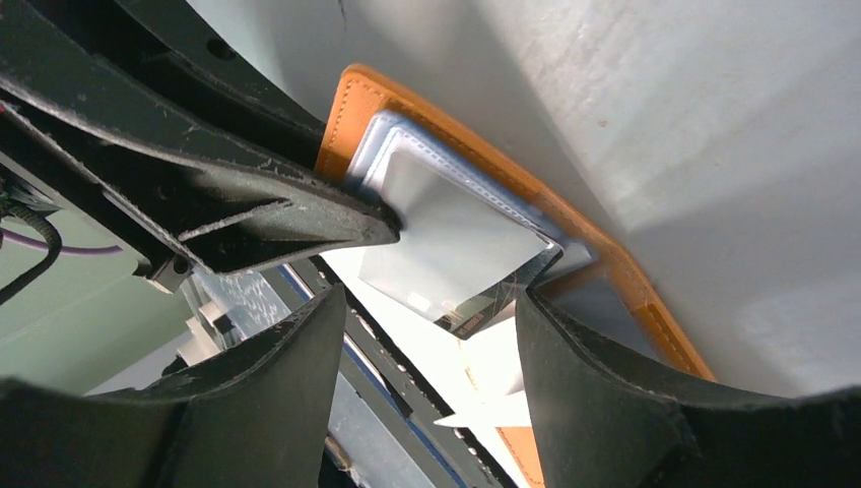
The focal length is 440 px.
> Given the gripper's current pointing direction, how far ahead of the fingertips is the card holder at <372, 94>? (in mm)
Close to 20 mm.
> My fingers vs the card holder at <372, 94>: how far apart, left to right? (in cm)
Just about 1.4 cm left.
